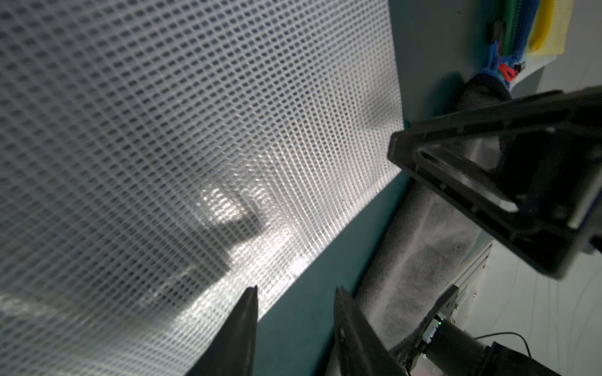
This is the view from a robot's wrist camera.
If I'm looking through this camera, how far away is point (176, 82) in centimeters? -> 6.9 centimetres.
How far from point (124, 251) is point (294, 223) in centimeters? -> 7.6 centimetres.
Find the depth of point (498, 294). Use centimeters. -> 50.9 centimetres.
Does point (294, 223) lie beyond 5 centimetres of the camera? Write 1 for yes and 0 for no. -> 1
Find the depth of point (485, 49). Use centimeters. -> 19.0 centimetres.
